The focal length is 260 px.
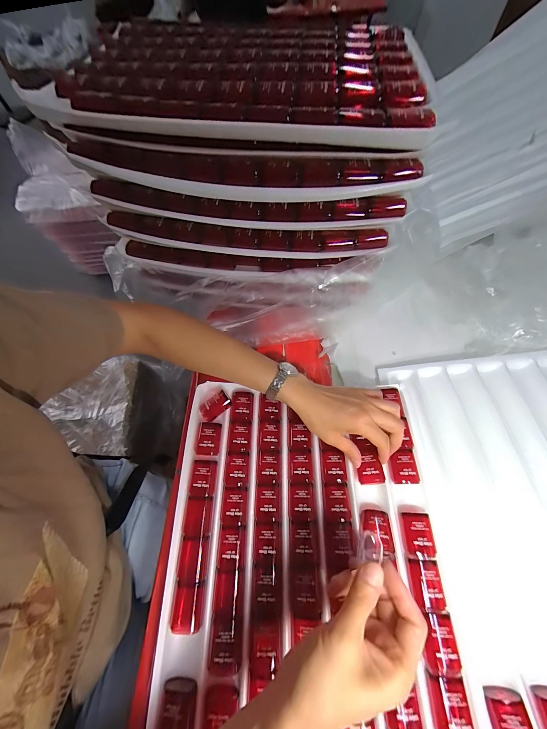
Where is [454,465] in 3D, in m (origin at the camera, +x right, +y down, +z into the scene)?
(0.266, 0.149, 0.382)

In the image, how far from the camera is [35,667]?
7.43 inches

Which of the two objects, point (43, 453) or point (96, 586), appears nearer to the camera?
point (43, 453)

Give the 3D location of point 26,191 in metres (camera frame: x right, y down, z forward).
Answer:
(-1.159, -0.811, 1.217)

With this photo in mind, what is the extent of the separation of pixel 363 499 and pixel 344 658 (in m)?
0.161

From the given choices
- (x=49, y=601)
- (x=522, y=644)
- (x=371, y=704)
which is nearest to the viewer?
(x=371, y=704)

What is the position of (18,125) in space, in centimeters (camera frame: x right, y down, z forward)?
(-125.4, -117.9, 127.8)

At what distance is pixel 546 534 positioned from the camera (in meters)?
0.329

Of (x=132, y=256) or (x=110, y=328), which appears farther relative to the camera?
(x=132, y=256)

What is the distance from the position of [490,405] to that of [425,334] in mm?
138

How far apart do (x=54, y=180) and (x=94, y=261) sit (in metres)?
0.386

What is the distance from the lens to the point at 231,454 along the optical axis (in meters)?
0.333

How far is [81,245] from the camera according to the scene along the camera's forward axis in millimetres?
1391

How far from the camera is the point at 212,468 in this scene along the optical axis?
323 millimetres

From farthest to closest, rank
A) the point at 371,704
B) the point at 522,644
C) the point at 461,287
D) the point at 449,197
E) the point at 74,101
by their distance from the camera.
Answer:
the point at 449,197, the point at 461,287, the point at 522,644, the point at 74,101, the point at 371,704

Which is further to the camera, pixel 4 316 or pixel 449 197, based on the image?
pixel 449 197

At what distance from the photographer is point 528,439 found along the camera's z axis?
37.4cm

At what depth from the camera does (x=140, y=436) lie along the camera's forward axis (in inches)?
27.77

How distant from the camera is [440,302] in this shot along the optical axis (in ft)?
1.353

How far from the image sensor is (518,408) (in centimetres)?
37.9

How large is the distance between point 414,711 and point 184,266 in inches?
21.38

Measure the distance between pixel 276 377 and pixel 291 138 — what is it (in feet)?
0.752

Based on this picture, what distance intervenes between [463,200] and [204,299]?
485 millimetres
